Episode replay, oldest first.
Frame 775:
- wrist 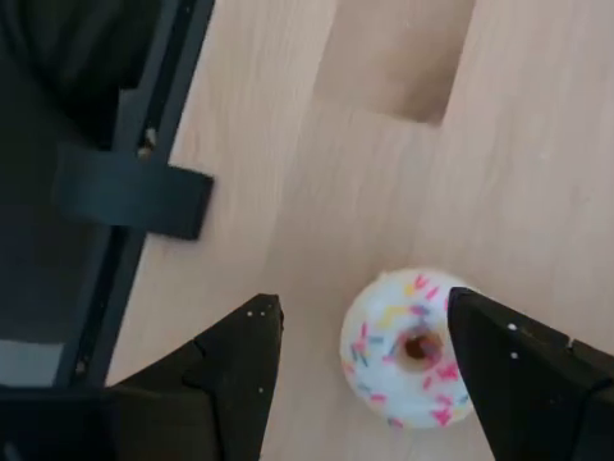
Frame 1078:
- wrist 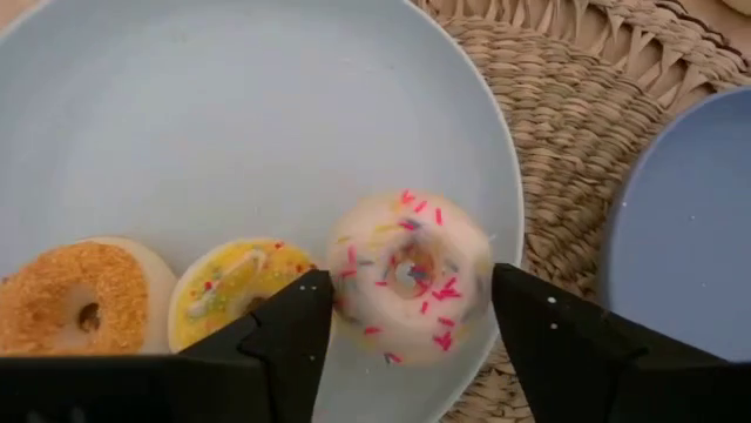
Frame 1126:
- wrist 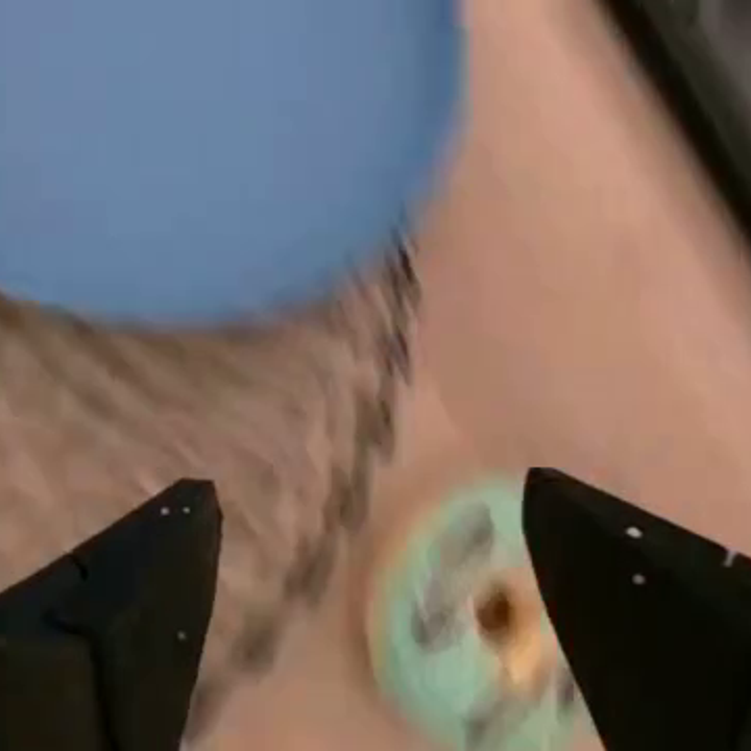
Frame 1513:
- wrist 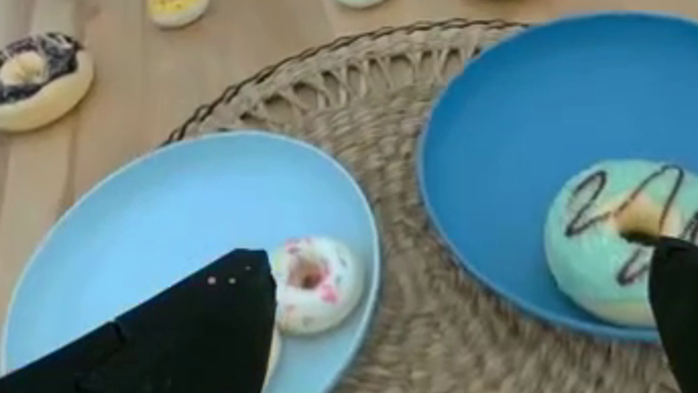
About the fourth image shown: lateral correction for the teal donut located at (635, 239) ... Right.
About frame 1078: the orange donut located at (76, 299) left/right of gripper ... Left.
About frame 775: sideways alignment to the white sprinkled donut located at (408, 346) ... 1.5 centimeters to the right.
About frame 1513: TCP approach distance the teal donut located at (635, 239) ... 14.8 centimeters.
